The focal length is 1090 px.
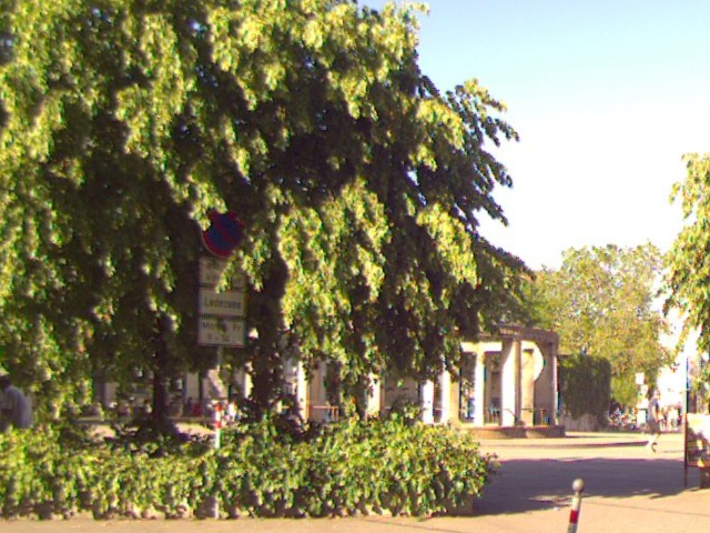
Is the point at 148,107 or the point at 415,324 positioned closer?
the point at 148,107

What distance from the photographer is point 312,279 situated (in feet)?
45.0

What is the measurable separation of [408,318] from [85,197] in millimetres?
4040

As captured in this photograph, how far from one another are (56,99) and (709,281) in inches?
358

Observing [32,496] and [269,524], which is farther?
[32,496]

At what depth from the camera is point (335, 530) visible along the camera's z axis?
12116 millimetres

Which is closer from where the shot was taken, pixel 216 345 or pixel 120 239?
pixel 120 239

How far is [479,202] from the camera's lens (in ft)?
50.1

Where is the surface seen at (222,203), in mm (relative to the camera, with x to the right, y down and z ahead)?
(-1542, -710, 14506)

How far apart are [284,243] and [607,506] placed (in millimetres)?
5319

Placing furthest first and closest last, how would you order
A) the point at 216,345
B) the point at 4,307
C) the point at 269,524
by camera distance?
the point at 216,345, the point at 4,307, the point at 269,524

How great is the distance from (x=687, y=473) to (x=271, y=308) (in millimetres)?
8748

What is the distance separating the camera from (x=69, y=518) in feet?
44.0

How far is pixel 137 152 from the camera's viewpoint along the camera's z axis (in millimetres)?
13866

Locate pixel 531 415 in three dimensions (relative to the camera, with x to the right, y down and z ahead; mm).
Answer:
(5874, 4781, 36451)

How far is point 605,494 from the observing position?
15.4 metres

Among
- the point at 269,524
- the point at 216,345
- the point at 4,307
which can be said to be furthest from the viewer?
the point at 216,345

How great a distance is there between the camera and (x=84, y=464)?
14036 millimetres

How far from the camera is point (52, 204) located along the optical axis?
1312 cm

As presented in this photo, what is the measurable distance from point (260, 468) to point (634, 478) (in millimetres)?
7333

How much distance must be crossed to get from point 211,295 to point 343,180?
6.97 ft

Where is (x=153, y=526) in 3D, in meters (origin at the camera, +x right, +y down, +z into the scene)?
(-2.17, 2.78, 12.74)

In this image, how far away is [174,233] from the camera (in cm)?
1403
